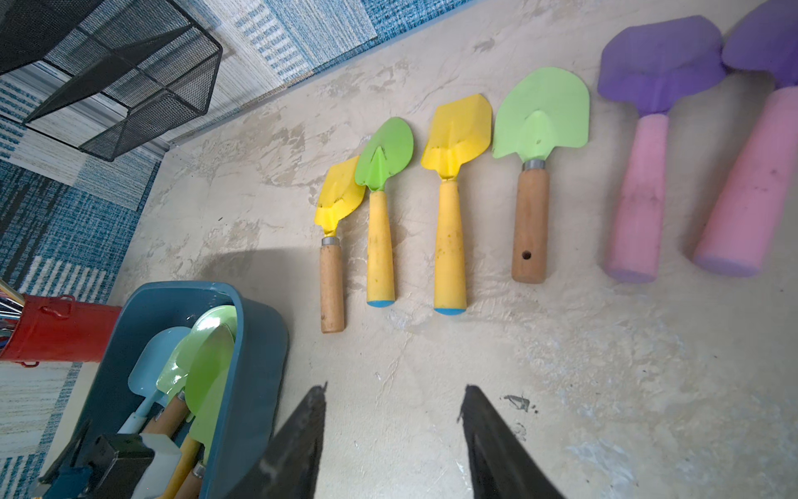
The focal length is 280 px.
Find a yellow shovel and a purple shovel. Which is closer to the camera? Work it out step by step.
Yellow shovel: pixel (458, 142), depth: about 24.4 cm
Purple shovel: pixel (661, 61), depth: about 19.3 cm
Comparison: 19.3 < 24.4
Closer to the camera: purple shovel
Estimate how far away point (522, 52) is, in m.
0.279
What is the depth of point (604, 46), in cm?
24.2
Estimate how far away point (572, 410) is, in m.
0.178
